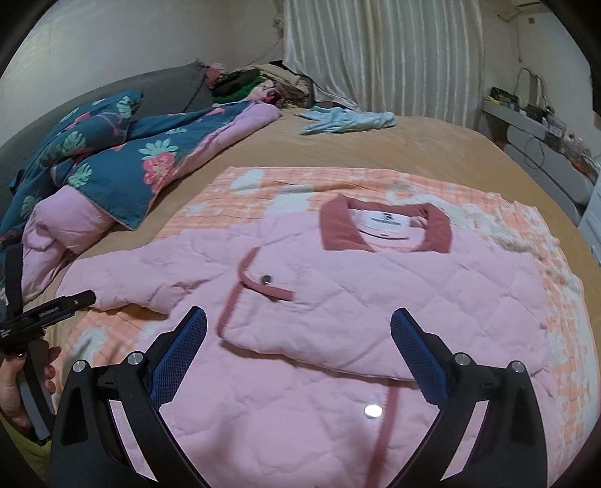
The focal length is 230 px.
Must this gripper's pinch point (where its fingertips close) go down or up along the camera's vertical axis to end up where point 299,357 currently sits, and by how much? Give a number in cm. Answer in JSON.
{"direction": "down", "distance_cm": 7.3}

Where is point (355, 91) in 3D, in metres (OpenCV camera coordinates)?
(0.615, -1.704, 2.054)

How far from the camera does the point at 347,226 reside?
1.196ft

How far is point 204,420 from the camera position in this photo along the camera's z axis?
0.164 m

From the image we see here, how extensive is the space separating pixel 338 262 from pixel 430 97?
2.638 meters

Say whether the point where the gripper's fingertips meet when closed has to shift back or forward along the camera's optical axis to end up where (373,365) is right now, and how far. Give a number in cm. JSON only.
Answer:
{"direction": "forward", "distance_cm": 5.8}

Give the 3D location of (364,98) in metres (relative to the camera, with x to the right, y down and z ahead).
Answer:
(0.716, -1.632, 2.081)

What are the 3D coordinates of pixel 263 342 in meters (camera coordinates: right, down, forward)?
(-0.036, 0.097, 0.216)

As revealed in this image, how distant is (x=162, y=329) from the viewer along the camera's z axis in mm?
249

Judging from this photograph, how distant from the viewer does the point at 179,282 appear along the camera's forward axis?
294 mm

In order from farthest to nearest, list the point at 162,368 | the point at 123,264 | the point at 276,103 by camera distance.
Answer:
the point at 276,103, the point at 123,264, the point at 162,368

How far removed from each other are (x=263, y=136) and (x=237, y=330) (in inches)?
39.48

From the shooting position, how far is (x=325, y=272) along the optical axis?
0.277 m

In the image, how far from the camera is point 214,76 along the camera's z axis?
154.1cm

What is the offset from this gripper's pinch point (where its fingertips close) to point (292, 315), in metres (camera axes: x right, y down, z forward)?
(-0.008, 0.036, 0.107)

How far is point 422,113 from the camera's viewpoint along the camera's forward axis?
1.980m

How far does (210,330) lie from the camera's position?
25.0 cm

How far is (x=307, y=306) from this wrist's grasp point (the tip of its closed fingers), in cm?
11.8

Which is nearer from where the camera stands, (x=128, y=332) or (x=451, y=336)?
(x=451, y=336)

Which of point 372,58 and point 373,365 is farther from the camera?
point 372,58

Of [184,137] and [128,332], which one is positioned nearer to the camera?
[128,332]

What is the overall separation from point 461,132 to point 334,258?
52.34 inches

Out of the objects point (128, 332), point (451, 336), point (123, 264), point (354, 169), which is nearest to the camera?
point (451, 336)

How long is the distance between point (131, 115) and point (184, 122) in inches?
12.08

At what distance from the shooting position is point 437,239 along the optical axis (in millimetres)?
323

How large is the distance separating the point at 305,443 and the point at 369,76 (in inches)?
108.39

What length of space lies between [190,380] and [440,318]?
27.6cm
